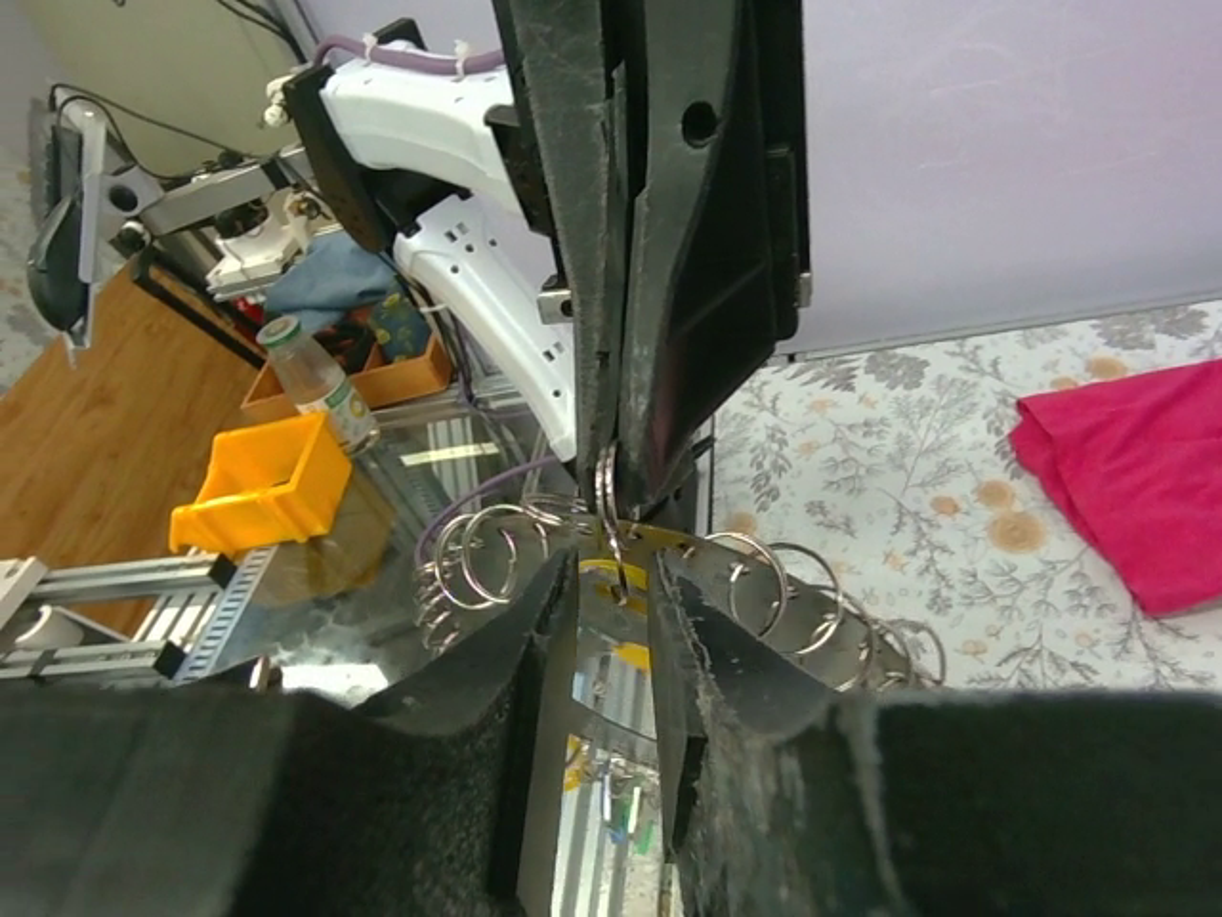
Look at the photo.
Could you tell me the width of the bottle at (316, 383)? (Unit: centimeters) 6.3 centimeters
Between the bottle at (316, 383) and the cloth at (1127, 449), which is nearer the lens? The cloth
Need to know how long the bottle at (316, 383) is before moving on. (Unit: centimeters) 16.6 centimeters
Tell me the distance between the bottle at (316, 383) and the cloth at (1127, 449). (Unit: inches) 29.7 inches
